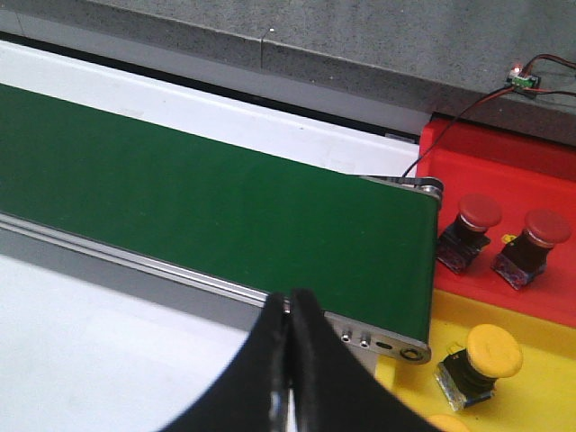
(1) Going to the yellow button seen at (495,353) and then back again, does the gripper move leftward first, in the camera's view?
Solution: no
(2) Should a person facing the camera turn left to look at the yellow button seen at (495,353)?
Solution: yes
